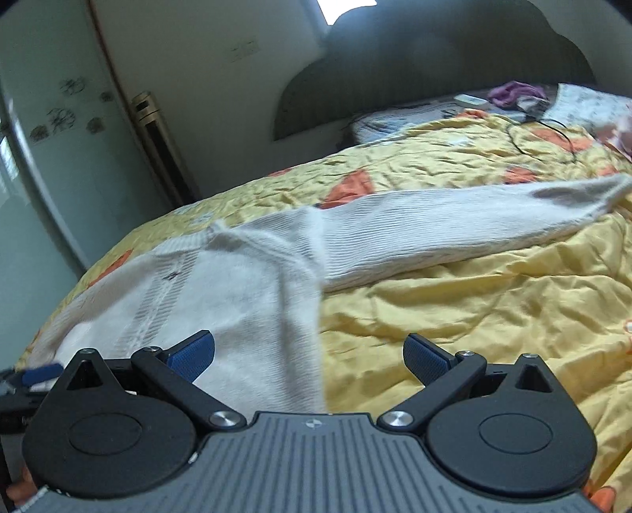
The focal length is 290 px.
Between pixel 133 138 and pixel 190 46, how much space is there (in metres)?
0.62

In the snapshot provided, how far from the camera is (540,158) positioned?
33.3 centimetres

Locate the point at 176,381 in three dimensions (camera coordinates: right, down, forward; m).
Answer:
(-0.037, 0.032, 0.070)

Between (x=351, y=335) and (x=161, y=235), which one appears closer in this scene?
(x=351, y=335)

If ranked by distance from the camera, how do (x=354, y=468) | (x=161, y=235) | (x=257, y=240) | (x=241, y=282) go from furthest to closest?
(x=161, y=235), (x=257, y=240), (x=241, y=282), (x=354, y=468)

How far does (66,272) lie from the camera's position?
0.88 m

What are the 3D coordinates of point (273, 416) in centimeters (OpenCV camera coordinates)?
(-0.8, 3.3, 5.8)

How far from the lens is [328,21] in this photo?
110.5 cm

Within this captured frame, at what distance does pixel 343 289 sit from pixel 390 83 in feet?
4.47

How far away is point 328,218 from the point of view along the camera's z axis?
15.32 inches

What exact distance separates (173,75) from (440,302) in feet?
5.56

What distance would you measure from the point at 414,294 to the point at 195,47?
164.4 centimetres

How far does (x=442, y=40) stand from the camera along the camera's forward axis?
1.04 metres

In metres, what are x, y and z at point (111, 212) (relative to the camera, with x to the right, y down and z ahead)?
(-0.950, -0.249, 1.160)

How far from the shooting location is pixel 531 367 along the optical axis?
2.72 inches

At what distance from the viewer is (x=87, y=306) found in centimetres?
39.5

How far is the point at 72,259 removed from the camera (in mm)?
916

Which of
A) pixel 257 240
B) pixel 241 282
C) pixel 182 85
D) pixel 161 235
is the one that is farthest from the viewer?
pixel 182 85

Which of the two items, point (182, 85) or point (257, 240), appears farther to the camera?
point (182, 85)

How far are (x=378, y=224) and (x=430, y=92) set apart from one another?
4.351 feet

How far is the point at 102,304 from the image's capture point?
41.0 centimetres

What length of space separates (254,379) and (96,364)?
15.2 centimetres

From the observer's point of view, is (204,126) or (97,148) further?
(204,126)
